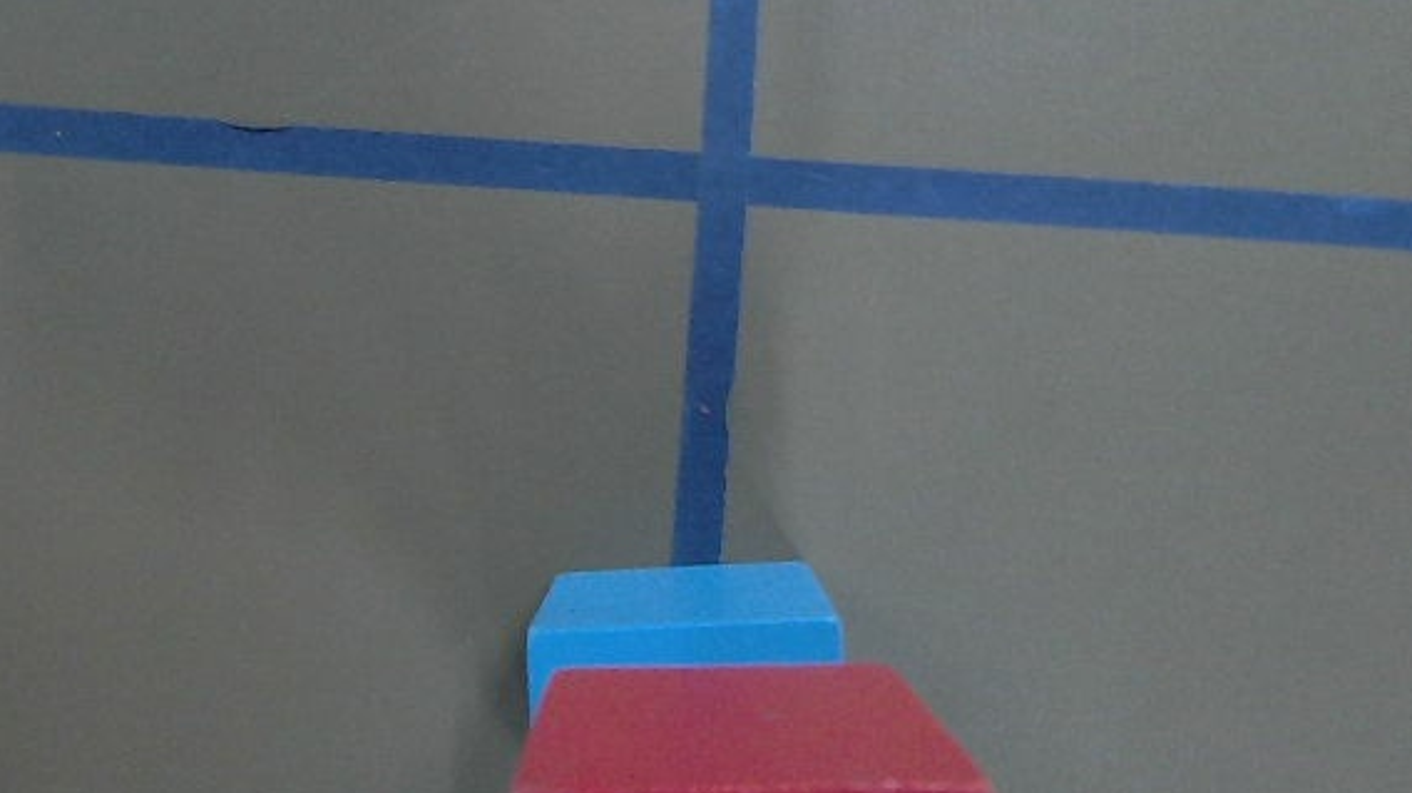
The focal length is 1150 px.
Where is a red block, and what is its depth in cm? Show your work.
Position in the image: (667, 776)
Edges: (518, 775), (983, 775)
Size in pixels = 983 − 518 = 465 px
Real size ≈ 5.0 cm
Depth = focal length × real size / size in pixels = 1150 × 5.0 / 465 = 12.4 cm
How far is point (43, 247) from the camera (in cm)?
23.6
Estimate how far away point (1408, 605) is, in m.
0.227
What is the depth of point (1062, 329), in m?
0.230
